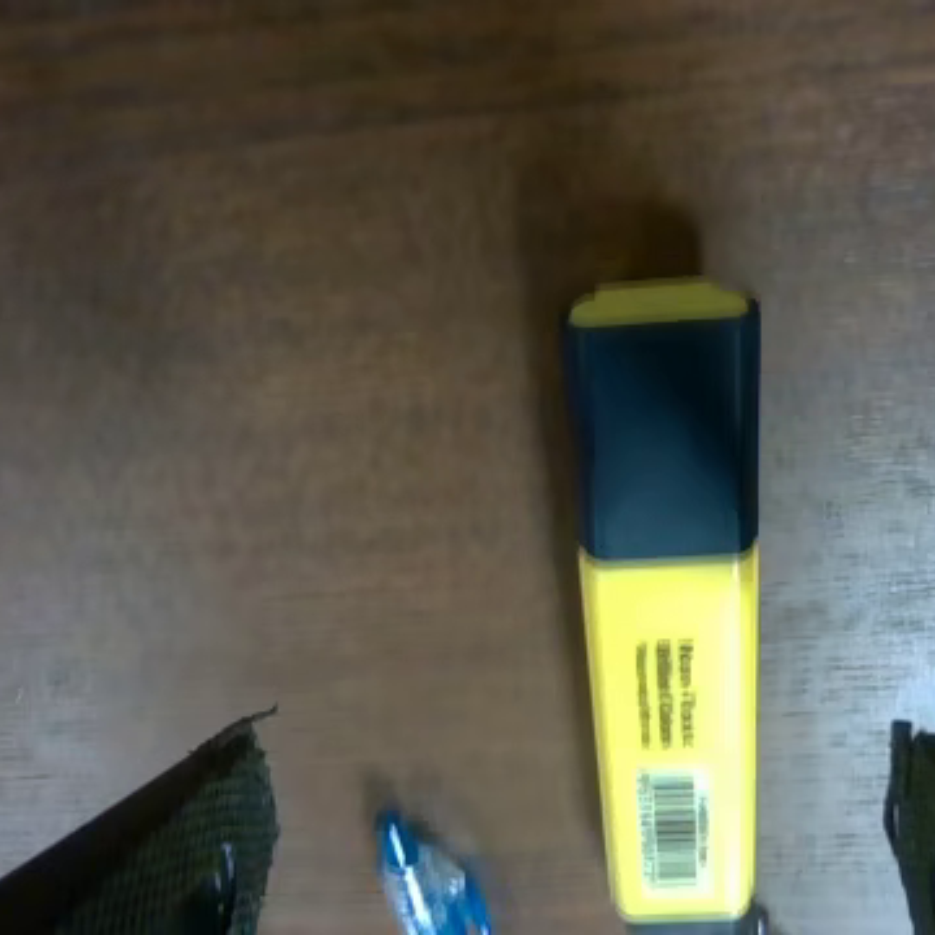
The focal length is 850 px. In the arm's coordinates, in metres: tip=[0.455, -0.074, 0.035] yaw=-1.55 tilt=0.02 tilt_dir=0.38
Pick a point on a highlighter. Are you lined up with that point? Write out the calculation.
Highlighter: pixel (666, 624)
Spot straight below the gripper: (588, 632)
Error right in the picture ≈ 0.011 m
Error up in the picture ≈ 0.001 m
Picture right, in the arm's axes = (cos(yaw), sin(yaw)) = (cos(-1.55), sin(-1.55)) = (0.021, -1.000)
Picture up, in the arm's axes = (-sin(yaw), cos(yaw)) = (1.000, 0.021)
Move = error right × picture right + error up × picture up = 0.011 × (0.021, -1.000) + 0.001 × (1.000, 0.021) = (0.001, -0.011) m
New position = tip + move = (0.455, -0.074) + (0.001, -0.011) = (0.456, -0.085) m
Length of the move = √(0.001² + (-0.011)²) = 0.011 m
Lined up (within 0.02 m)? 0.011 < 0.02, so yes
